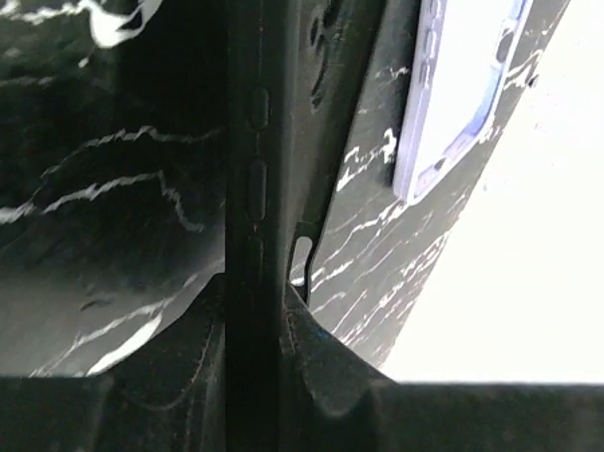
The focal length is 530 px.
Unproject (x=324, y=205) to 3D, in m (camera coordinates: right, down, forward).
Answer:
(0.008, -0.008, 0.198)

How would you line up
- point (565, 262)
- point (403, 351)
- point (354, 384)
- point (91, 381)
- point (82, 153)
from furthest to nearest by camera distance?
1. point (403, 351)
2. point (565, 262)
3. point (82, 153)
4. point (354, 384)
5. point (91, 381)

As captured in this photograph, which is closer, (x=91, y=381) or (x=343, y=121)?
(x=91, y=381)

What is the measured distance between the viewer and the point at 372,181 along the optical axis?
0.245 meters

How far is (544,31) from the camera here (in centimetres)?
33.9

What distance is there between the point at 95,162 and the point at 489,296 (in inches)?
17.64

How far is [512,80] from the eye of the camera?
0.345 meters

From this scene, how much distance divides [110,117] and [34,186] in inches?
0.81

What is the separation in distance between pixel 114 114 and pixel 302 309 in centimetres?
5.8

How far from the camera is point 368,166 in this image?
9.09 inches

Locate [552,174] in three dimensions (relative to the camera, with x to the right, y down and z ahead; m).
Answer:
(0.187, -0.039, 0.408)

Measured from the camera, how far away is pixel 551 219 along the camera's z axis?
0.425m

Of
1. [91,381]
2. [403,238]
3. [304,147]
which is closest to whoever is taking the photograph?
[91,381]

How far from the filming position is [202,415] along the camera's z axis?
0.070m

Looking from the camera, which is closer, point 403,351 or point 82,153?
point 82,153

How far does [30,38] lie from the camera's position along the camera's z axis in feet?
0.270

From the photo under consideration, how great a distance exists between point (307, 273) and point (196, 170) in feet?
0.342

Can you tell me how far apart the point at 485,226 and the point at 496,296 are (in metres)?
0.071

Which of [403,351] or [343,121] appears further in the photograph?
[403,351]

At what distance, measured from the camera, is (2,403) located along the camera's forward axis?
31 mm

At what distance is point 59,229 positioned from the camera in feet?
0.360

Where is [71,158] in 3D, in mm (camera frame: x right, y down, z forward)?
(-47, -14, 103)

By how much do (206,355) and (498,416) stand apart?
2.46 inches
